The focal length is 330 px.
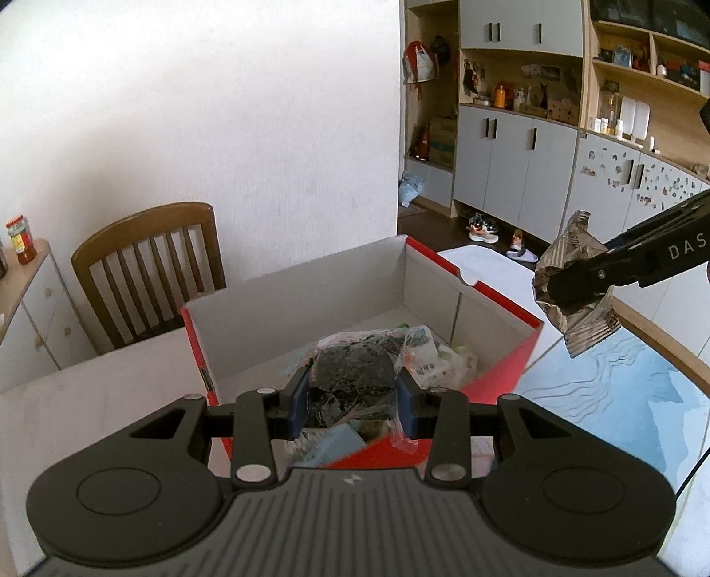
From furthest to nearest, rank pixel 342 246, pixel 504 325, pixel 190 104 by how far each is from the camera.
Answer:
pixel 342 246, pixel 190 104, pixel 504 325

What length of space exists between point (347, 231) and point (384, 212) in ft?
0.602

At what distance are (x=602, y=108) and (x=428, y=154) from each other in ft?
5.178

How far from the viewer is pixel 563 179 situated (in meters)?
1.683

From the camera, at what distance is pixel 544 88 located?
1.746 metres

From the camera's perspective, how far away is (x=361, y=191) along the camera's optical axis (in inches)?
48.27

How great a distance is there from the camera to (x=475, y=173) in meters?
2.298

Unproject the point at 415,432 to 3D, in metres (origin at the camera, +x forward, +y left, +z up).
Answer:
(0.095, -0.020, -0.043)

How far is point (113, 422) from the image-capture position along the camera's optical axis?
297 millimetres

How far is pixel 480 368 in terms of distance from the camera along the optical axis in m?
0.364

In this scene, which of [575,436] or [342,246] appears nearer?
[575,436]

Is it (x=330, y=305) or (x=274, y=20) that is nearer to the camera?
(x=330, y=305)

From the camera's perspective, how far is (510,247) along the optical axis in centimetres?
222.5

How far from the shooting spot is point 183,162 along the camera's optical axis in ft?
2.753

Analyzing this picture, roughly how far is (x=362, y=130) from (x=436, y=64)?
6.673ft

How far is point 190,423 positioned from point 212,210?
0.931 metres

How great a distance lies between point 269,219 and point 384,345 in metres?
1.027

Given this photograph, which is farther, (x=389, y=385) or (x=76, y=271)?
(x=76, y=271)

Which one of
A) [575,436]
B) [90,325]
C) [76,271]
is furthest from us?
[90,325]

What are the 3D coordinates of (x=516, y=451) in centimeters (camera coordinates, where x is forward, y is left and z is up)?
(6.3, -3.8, -3.6)

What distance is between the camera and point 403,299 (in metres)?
0.467

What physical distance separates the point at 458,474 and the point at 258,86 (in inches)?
41.98

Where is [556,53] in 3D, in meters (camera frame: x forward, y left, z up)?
(1.324, -1.253, 1.476)
